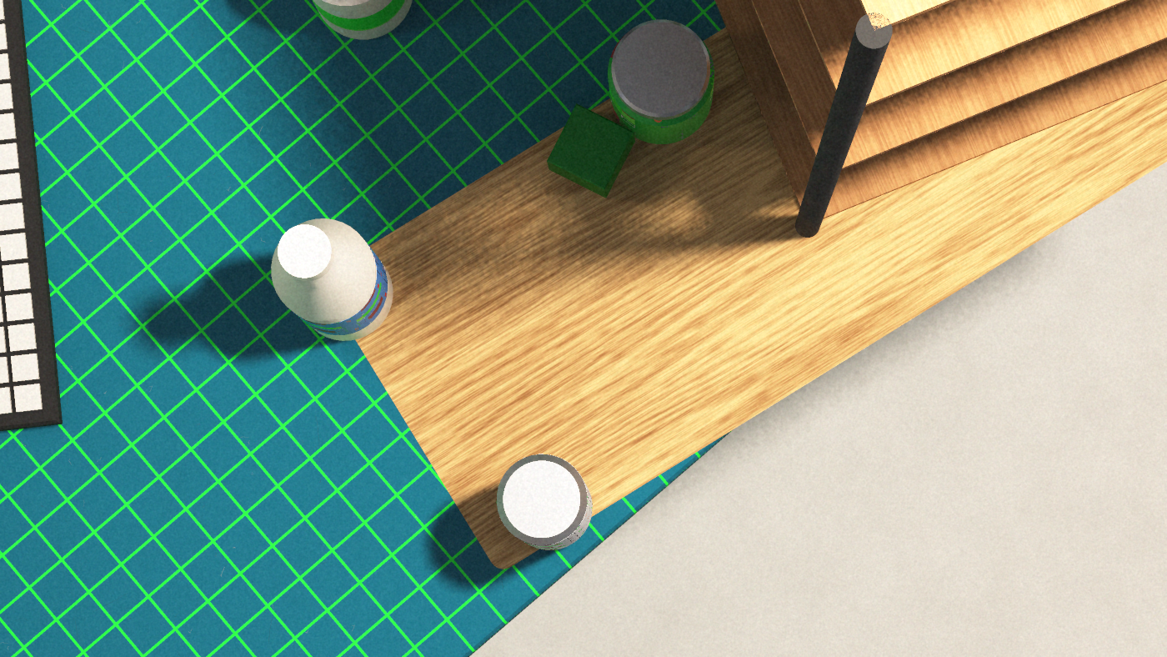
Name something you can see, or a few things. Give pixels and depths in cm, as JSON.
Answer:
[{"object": "cube", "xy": [591, 151], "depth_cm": 202.2}, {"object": "bottle", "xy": [332, 279], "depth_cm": 187.3}]

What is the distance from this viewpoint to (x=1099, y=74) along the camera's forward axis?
2.052 metres

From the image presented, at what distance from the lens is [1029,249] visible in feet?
9.801

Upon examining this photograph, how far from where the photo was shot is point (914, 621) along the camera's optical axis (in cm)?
296.0

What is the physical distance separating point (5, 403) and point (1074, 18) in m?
0.766

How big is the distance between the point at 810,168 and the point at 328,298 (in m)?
0.340

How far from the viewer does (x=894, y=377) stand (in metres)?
2.980

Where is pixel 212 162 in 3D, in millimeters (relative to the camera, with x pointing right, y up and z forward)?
(-234, 104, 2069)

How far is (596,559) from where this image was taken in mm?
2972

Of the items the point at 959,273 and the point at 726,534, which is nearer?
the point at 959,273

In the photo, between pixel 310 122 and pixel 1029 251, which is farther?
pixel 1029 251

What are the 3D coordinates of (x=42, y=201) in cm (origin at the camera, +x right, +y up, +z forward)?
(-34.1, 8.0, 207.0)

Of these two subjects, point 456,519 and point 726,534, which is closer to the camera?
point 456,519

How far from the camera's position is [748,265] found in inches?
80.86

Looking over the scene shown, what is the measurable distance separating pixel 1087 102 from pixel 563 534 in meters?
0.441

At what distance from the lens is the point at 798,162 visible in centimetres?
205.2

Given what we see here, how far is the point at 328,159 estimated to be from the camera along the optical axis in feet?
6.782

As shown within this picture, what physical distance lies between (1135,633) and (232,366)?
117.5cm
